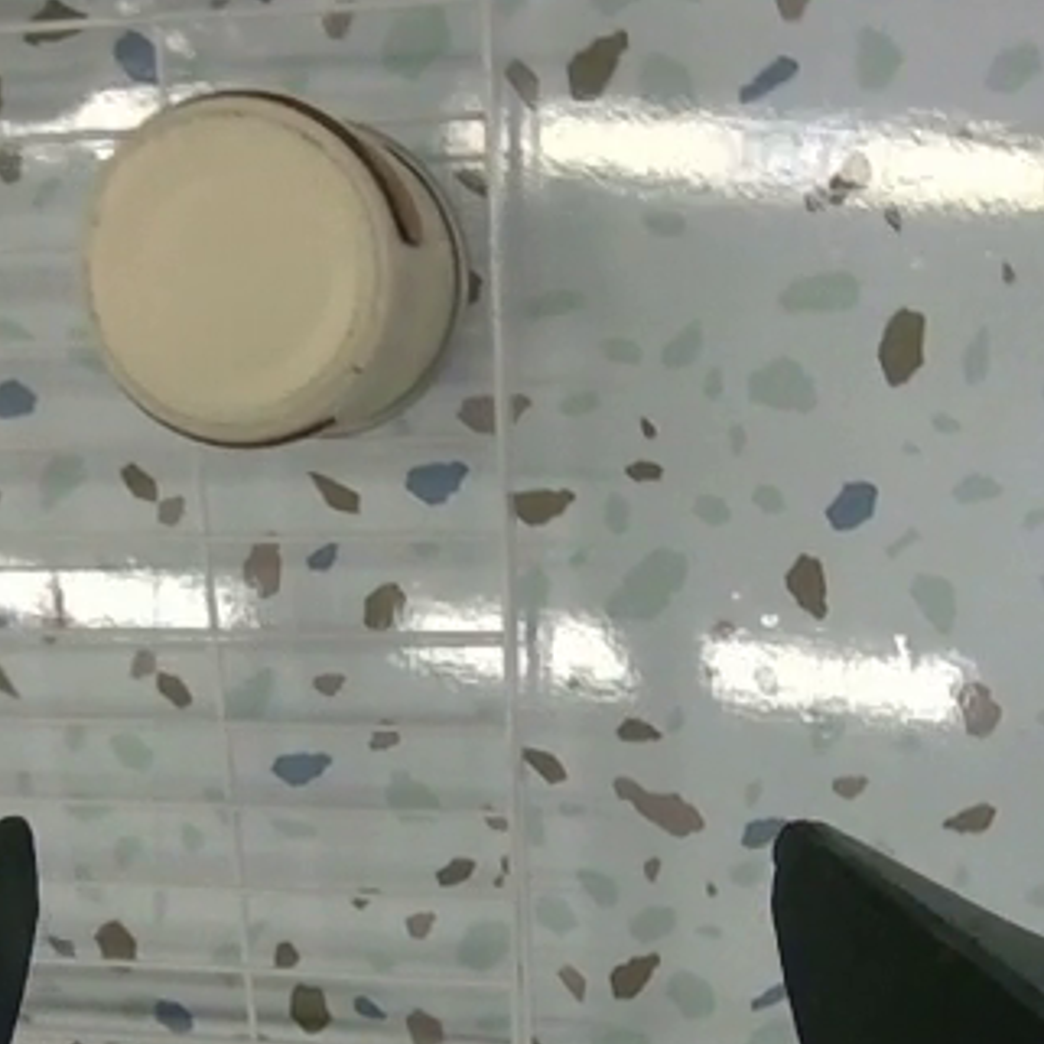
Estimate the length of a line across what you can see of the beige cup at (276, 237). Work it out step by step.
Actual size ≈ 6.5 cm
Edge pixels: (276, 95), (276, 443)
Apparent size = 443 - 95 = 348 px
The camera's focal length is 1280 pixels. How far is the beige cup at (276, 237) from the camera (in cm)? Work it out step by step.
Depth = focal length · actual size / apparent size = 1280 · 6.5 / 348 = 23.9 cm
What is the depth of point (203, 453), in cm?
39.1
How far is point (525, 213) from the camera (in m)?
0.36
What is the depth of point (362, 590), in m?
0.40
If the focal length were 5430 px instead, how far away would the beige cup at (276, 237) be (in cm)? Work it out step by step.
Depth = focal length · actual size / apparent size = 5430 · 6.5 / 348 = 101.4 cm
